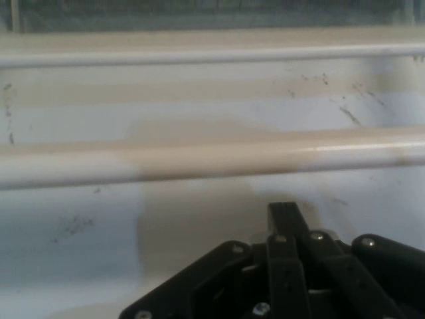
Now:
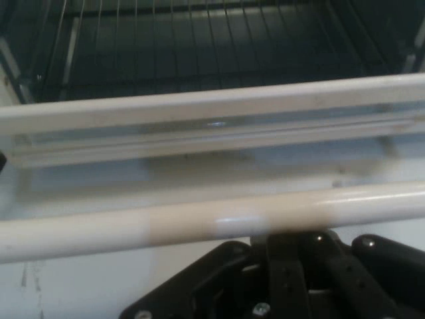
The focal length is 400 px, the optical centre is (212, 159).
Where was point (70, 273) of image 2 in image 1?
[42, 106]
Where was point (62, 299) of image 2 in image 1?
[33, 128]
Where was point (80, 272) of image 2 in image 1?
[53, 105]
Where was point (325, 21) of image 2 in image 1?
out of view
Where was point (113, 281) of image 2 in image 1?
[90, 115]
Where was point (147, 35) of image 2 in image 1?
out of view
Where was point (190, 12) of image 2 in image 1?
out of view
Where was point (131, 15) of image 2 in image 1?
out of view
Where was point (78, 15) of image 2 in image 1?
out of view
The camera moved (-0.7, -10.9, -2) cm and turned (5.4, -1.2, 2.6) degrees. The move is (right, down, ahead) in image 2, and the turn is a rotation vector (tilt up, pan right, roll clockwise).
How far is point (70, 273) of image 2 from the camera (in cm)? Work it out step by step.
Same point in image 1: (42, 106)
Lens distortion: small
With the camera's turn undone = (42, 106) rotated by (-5.4, 1.2, -2.6) degrees = (52, 152)
Parallax in y = 152 - 273 = -121 px
Pixels from centre = 152 - 159 = -7 px
Depth = (focal length * move down - pixels from centre * move ahead) / parallax = (400 * (-10.9) - (-7) * (-2)) / (-121) = (-4360 - 14) / (-121) = -4374 / (-121) = 36.1 cm
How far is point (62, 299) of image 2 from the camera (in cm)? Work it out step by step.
Same point in image 1: (33, 128)
Lens distortion: small
With the camera's turn undone = (33, 128) rotated by (-5.4, 1.2, -2.6) degrees = (43, 174)
Parallax in y = 174 - 299 = -125 px
Pixels from centre = 174 - 159 = 15 px
Depth = (focal length * move down - pixels from centre * move ahead) / parallax = (400 * (-10.9) - 15 * (-2)) / (-125) = (-4360 - (-30)) / (-125) = -4330 / (-125) = 34.6 cm
